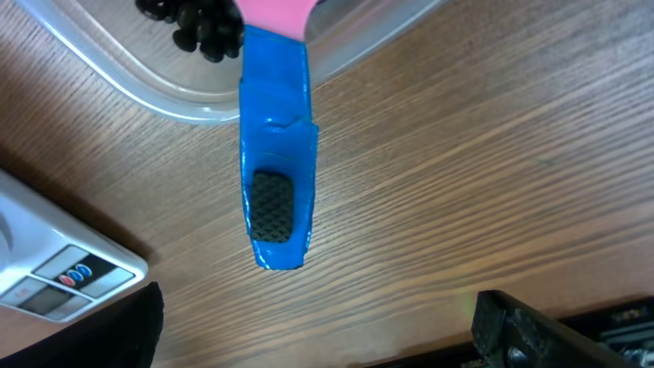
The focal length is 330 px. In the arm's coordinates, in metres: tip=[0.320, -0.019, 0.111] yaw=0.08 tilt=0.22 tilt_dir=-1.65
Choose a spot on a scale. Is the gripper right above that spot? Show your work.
Scale: at (66, 269)
Going straight down, the gripper lands at: (332, 117)
Error right in the picture ≈ -0.212 m
Error up in the picture ≈ -0.130 m
Picture right, in the arm's axes = (cos(yaw), sin(yaw)) = (cos(0.08), sin(0.08)) = (0.997, 0.080)
Picture up, in the arm's axes = (-sin(yaw), cos(yaw)) = (-0.080, 0.997)
Move = error right * picture right + error up * picture up = -0.212 * (0.997, 0.080) + (-0.130) * (-0.080, 0.997) = (-0.201, -0.147) m
Target = tip + move = (0.320, -0.019) + (-0.201, -0.147) = (0.119, -0.166) m
Length of the move = sqrt((-0.201)^2 + (-0.147)^2) = 0.249 m
Lined up (within 0.02 m)? 0.249 >= 0.02, so no
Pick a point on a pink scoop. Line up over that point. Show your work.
Pink scoop: at (280, 15)
Going straight down, the gripper lands at: (332, 117)
Error right in the picture ≈ -0.014 m
Error up in the picture ≈ 0.067 m
Picture right, in the arm's axes = (cos(yaw), sin(yaw)) = (cos(0.08), sin(0.08)) = (0.997, 0.080)
Picture up, in the arm's axes = (-sin(yaw), cos(yaw)) = (-0.080, 0.997)
Move = error right * picture right + error up * picture up = -0.014 * (0.997, 0.080) + 0.067 * (-0.080, 0.997) = (-0.019, 0.066) m
Target = tip + move = (0.320, -0.019) + (-0.019, 0.066) = (0.301, 0.047) m
Length of the move = sqrt((-0.019)^2 + 0.066^2) = 0.069 m
Lined up already (within 0.02 m)? 0.069 >= 0.02, so no
